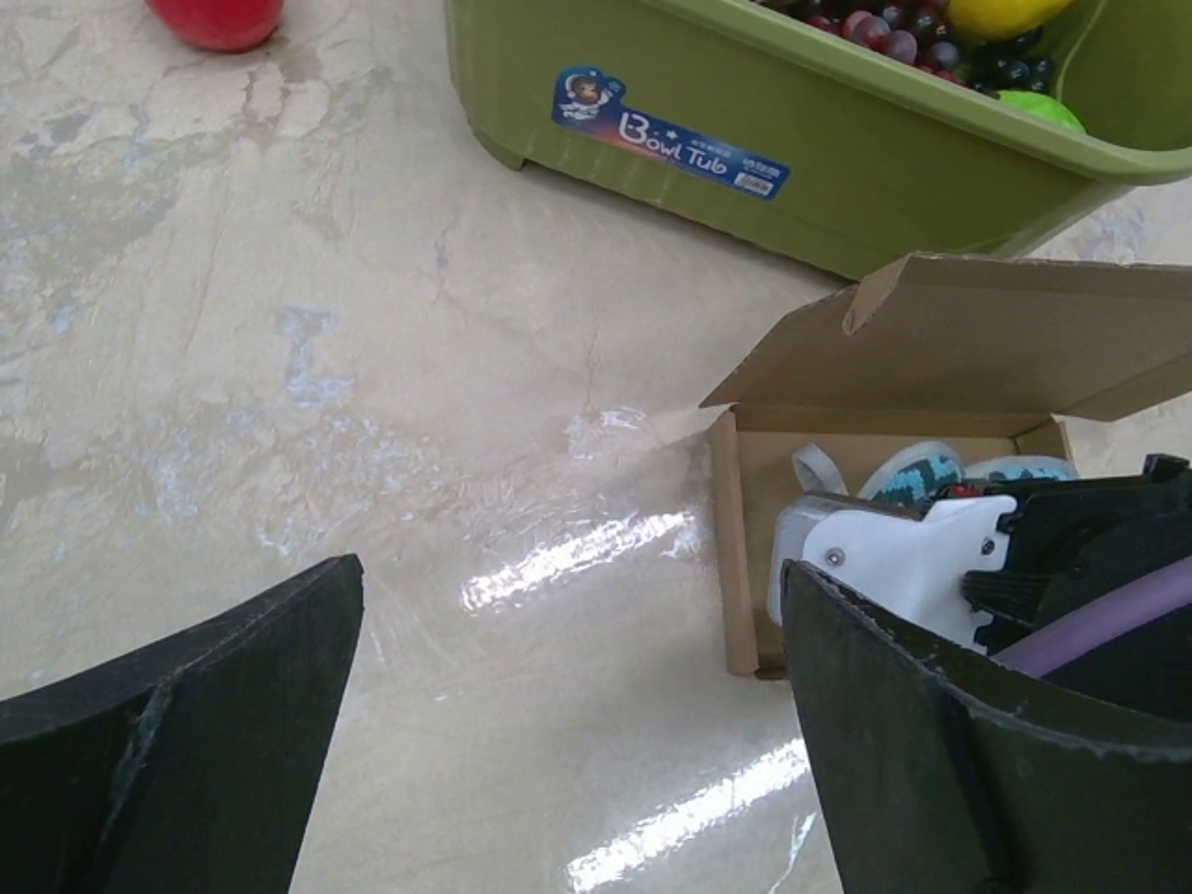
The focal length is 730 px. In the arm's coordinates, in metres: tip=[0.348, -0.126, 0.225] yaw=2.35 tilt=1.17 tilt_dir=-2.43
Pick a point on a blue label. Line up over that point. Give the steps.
Blue label: at (589, 107)
Going straight down, the gripper lands at: (515, 645)
Error right in the picture ~ 0.021 m
Error up in the picture ~ 0.243 m
Picture right, in the arm's axes = (cos(yaw), sin(yaw)) = (cos(2.35), sin(2.35)) = (-0.703, 0.711)
Picture up, in the arm's axes = (-sin(yaw), cos(yaw)) = (-0.711, -0.703)
Move = error right * picture right + error up * picture up = 0.021 * (-0.703, 0.711) + 0.243 * (-0.711, -0.703) = (-0.188, -0.156) m
Target = tip + move = (0.348, -0.126) + (-0.188, -0.156) = (0.160, -0.282) m
Length of the move = sqrt((-0.188)**2 + (-0.156)**2) = 0.244 m
Lined up to begin with (within 0.02 m)? 0.244 >= 0.02, so no
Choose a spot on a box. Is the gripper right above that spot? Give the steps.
Box: at (965, 352)
Going straight down, the gripper lands at: (515, 645)
Error right in the picture ~ 0.178 m
Error up in the picture ~ 0.112 m
Picture right, in the arm's axes = (cos(yaw), sin(yaw)) = (cos(2.35), sin(2.35)) = (-0.703, 0.711)
Picture up, in the arm's axes = (-sin(yaw), cos(yaw)) = (-0.711, -0.703)
Move = error right * picture right + error up * picture up = 0.178 * (-0.703, 0.711) + 0.112 * (-0.711, -0.703) = (-0.205, 0.048) m
Target = tip + move = (0.348, -0.126) + (-0.205, 0.048) = (0.143, -0.078) m
Length of the move = sqrt((-0.205)**2 + 0.048**2) = 0.211 m
Lined up (within 0.02 m)? 0.211 >= 0.02, so no
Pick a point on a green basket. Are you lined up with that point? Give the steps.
Green basket: at (880, 159)
Going straight down, the gripper lands at: (515, 645)
Error right in the picture ~ 0.148 m
Error up in the picture ~ 0.202 m
Picture right, in the arm's axes = (cos(yaw), sin(yaw)) = (cos(2.35), sin(2.35)) = (-0.703, 0.711)
Picture up, in the arm's axes = (-sin(yaw), cos(yaw)) = (-0.711, -0.703)
Move = error right * picture right + error up * picture up = 0.148 * (-0.703, 0.711) + 0.202 * (-0.711, -0.703) = (-0.248, -0.037) m
Target = tip + move = (0.348, -0.126) + (-0.248, -0.037) = (0.100, -0.163) m
Length of the move = sqrt((-0.248)**2 + (-0.037)**2) = 0.251 m
Lined up (within 0.02 m)? 0.251 >= 0.02, so no
